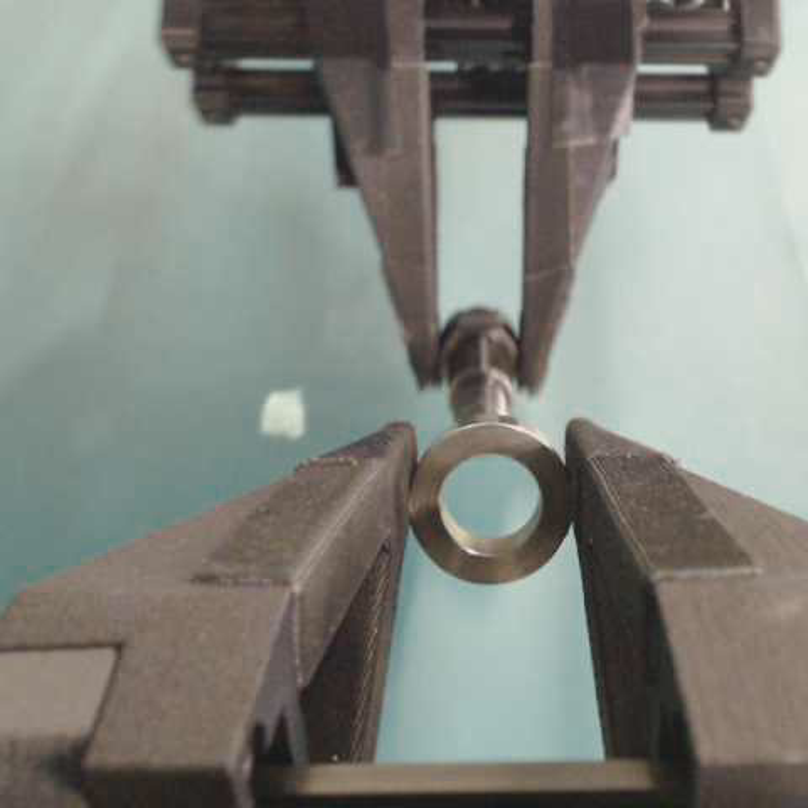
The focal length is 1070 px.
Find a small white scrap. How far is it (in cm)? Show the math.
Pixel: (283, 411)
Edge pixels: (260, 414), (305, 414)
Size in pixels = 305 - 260 = 45 px
Physical size ~ 1.3 cm
Depth = focal length * physical size / size in pixels = 1070 * 1.3 / 45 = 30.9 cm
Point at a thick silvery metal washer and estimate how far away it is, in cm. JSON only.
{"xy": [492, 500], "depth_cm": 31.6}
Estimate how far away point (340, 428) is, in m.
0.32
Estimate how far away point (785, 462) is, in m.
0.35
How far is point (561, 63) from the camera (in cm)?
20.4
